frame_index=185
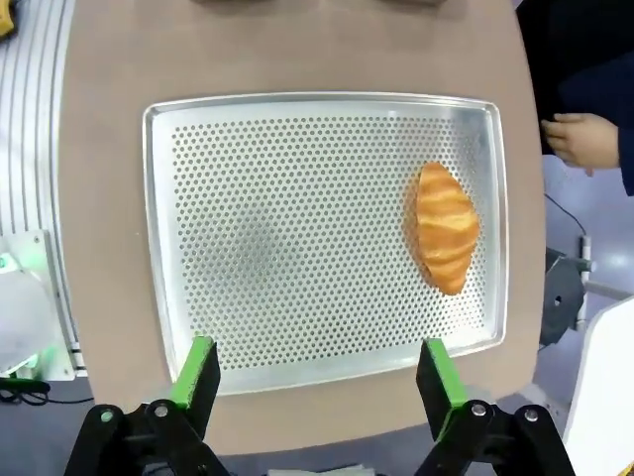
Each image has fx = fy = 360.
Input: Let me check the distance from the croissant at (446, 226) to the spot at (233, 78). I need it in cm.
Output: 26 cm
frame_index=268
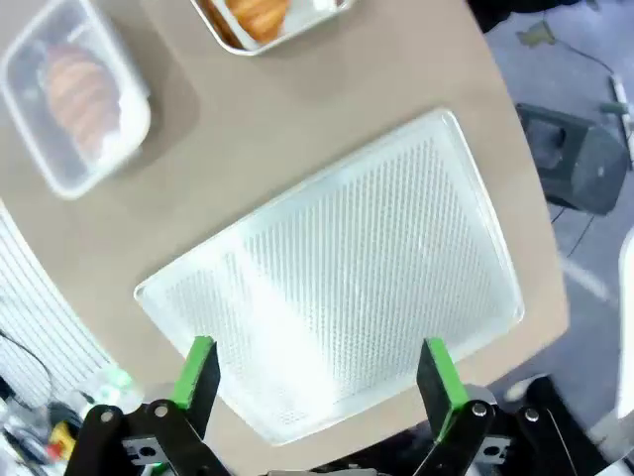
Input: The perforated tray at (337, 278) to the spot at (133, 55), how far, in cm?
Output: 33 cm
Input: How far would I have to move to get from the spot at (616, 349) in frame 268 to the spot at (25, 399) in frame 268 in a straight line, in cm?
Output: 294 cm
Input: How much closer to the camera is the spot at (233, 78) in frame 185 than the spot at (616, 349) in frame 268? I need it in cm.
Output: 138 cm
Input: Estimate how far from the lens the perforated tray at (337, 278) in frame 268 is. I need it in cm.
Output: 40 cm
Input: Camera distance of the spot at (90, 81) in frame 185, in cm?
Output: 31 cm
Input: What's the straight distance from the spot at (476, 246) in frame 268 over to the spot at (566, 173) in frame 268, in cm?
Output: 78 cm
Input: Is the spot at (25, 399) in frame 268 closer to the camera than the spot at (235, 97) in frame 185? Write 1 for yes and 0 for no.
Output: 0
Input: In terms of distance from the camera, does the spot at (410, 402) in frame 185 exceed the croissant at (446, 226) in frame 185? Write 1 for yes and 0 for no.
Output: 1
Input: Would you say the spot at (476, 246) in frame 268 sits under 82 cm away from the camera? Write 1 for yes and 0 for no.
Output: 1
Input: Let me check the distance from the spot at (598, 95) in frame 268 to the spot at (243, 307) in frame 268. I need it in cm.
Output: 177 cm
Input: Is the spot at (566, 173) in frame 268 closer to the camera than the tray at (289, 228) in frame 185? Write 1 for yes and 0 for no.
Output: 0
